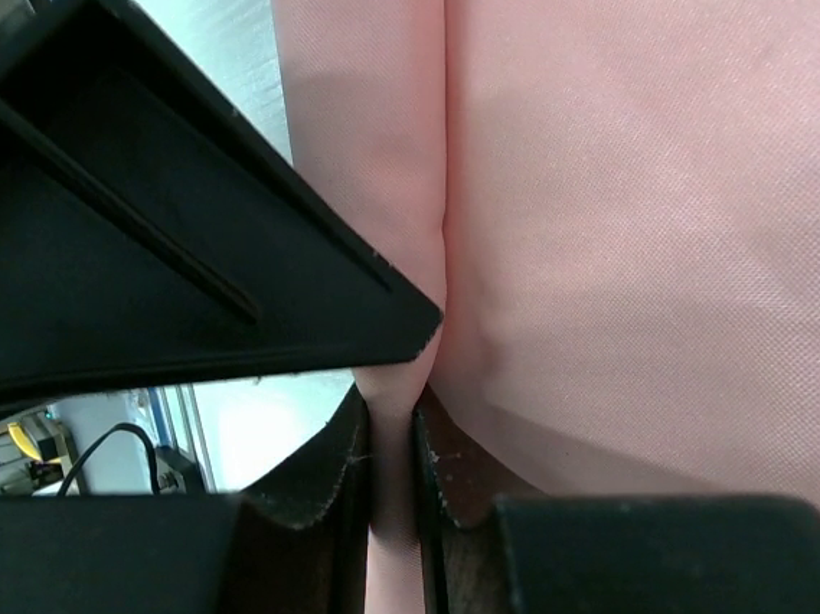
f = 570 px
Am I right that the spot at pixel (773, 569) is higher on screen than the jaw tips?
no

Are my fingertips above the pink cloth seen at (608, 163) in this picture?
no

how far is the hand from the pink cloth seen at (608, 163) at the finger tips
8.0 cm

